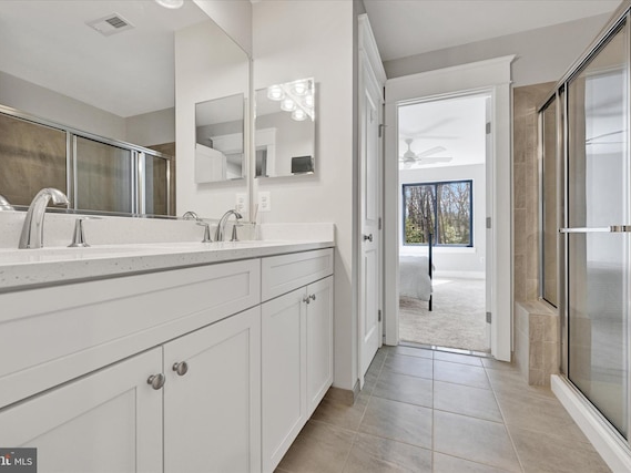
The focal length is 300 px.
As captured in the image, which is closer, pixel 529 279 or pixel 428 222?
pixel 529 279

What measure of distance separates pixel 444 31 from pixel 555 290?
81.3 inches

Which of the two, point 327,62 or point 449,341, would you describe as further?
point 449,341

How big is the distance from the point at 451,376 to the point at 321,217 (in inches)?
55.5

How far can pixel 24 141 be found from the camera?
924mm

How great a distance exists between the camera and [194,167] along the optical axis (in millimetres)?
1573

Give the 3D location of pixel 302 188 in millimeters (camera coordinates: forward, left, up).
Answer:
(1805, 81, 286)

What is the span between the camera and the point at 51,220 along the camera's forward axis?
94 centimetres

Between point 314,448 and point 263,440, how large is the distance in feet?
1.51

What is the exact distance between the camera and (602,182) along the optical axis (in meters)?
1.48

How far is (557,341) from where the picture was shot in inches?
73.8

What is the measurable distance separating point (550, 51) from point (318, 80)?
73.7 inches

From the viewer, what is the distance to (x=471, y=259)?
6.63 metres

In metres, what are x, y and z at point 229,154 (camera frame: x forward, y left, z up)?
(1.82, 0.53, 0.50)

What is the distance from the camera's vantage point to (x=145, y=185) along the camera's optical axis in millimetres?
1291

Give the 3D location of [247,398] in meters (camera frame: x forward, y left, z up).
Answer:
(0.95, 0.21, -0.51)

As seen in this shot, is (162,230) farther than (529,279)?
No

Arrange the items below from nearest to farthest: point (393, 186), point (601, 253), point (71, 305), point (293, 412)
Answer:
point (71, 305) → point (293, 412) → point (601, 253) → point (393, 186)

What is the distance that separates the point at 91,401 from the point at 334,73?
5.89 feet

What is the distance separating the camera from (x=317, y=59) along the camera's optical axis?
1.78 m

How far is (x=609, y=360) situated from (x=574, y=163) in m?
1.07

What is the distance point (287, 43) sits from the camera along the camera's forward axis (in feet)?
6.08

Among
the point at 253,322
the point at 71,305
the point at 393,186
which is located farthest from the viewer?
the point at 393,186
